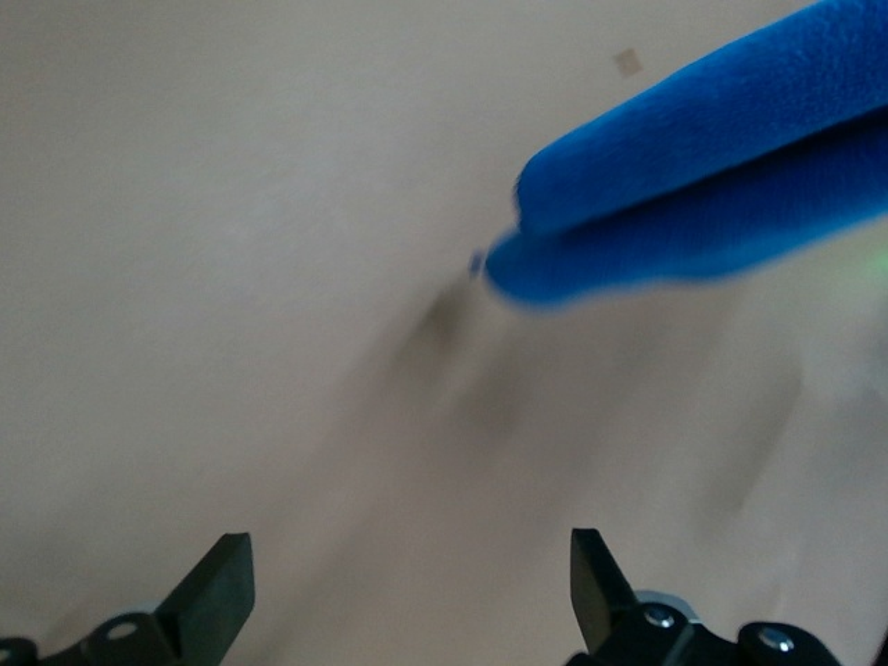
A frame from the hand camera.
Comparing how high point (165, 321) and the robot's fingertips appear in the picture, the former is higher.
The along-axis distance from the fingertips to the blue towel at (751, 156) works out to 4 cm.
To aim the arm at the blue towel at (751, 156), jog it 12 cm to the right and 12 cm up.
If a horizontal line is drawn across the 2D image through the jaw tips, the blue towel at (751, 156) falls above it.
